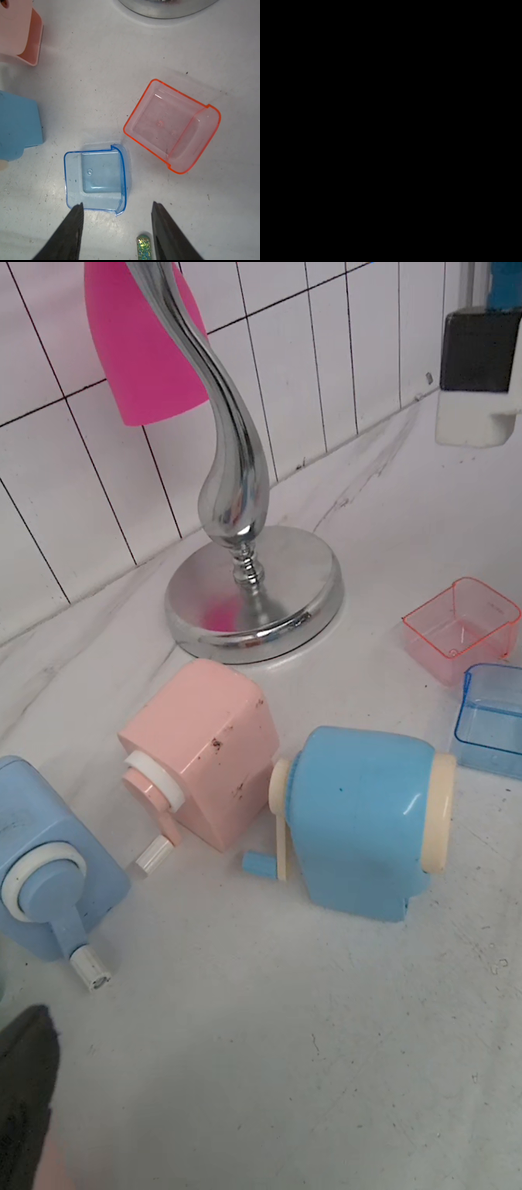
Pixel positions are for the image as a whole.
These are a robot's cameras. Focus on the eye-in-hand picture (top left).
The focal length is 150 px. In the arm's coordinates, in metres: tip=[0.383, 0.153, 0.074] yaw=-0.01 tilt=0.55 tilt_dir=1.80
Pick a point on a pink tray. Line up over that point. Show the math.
Pink tray: at (171, 126)
Where the gripper would land: (125, 185)
Offset right in the picture ≈ 0.046 m
Offset up in the picture ≈ 0.058 m
Picture right, in the arm's axes = (cos(yaw), sin(yaw)) = (cos(-0.01), sin(-0.01)) = (1.000, -0.010)
Picture up, in the arm's axes = (-sin(yaw), cos(yaw)) = (0.010, 1.000)
Move = offset right × picture right + offset up × picture up = 0.046 × (1.000, -0.010) + 0.058 × (0.010, 1.000) = (0.047, 0.058) m
Target = tip + move = (0.383, 0.153) + (0.047, 0.058) = (0.430, 0.211) m
Length of the move = √(0.047² + 0.058²) = 0.075 m
Lined up before the move (within 0.02 m)? 0.075 ≥ 0.02, so no
